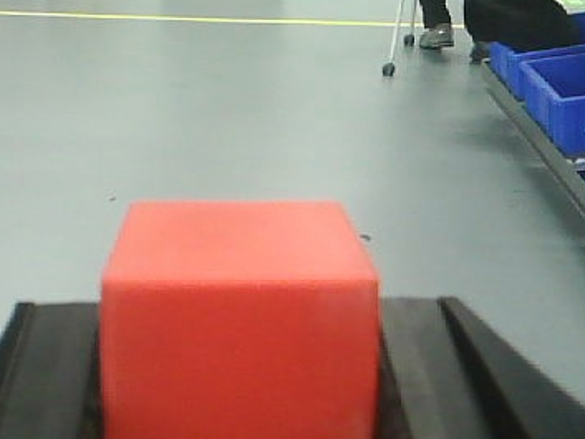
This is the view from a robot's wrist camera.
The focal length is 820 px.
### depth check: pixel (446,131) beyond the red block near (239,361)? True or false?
true

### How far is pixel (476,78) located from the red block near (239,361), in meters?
3.415

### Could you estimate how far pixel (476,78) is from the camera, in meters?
3.372

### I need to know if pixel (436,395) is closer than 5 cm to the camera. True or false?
false

